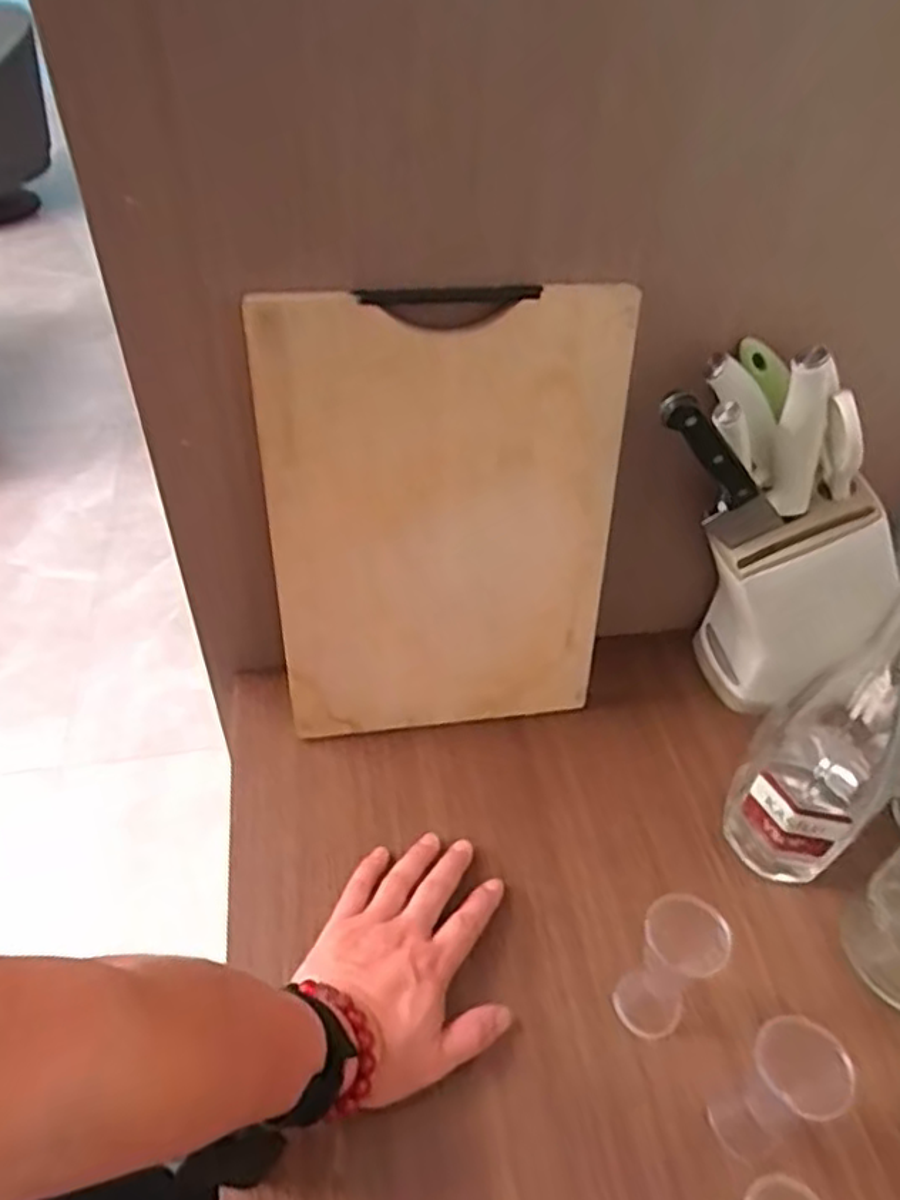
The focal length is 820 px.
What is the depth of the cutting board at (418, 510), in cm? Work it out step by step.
Endpoints: (349, 294), (349, 735)
True size ≈ 30.9 cm
Apparent size = 735 − 294 = 441 px
Depth = focal length × true size ÷ apparent size = 820 × 30.9 ÷ 441 = 57.5 cm
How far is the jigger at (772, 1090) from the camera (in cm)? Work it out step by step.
Endpoints: (708, 1123), (846, 1049)
True size ≈ 8.4 cm
Apparent size = √((846 − 708)² + (1123 − 1049)²) = 157 px
Depth = focal length × true size ÷ apparent size = 820 × 8.4 ÷ 157 = 43.9 cm
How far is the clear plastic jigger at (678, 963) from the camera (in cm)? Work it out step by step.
Endpoints: (702, 900), (645, 1039)
True size ≈ 9.0 cm
Apparent size = √((702 − 645)² + (1039 − 900)²) = 150 px
Depth = focal length × true size ÷ apparent size = 820 × 9.0 ÷ 150 = 49.2 cm
